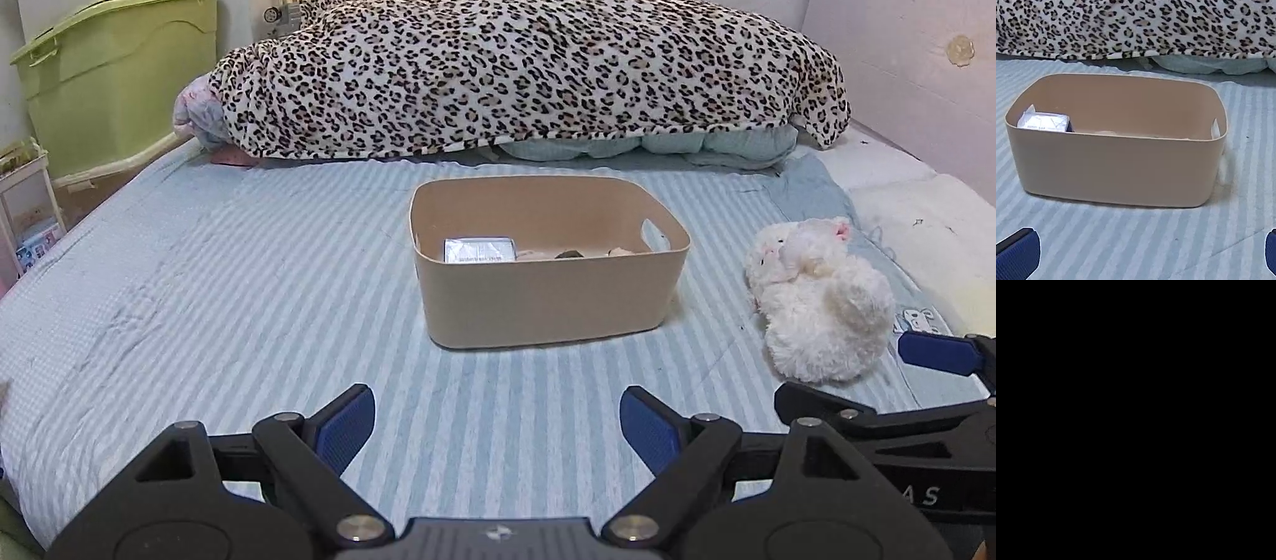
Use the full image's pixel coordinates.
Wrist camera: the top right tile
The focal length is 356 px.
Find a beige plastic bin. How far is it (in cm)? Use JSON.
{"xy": [1119, 168], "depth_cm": 44.9}
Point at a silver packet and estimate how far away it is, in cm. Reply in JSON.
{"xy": [1044, 121], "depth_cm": 43.9}
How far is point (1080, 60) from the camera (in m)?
0.979
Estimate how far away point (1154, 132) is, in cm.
64.0
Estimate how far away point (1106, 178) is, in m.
0.458
